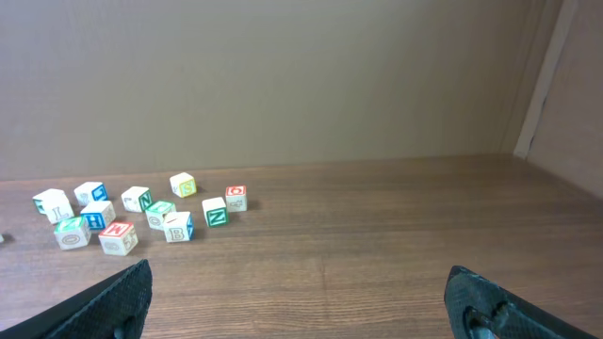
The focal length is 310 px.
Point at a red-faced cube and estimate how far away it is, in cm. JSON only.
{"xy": [118, 238], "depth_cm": 38.0}
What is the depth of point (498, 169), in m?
0.599
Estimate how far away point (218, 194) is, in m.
0.531
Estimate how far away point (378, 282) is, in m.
0.341
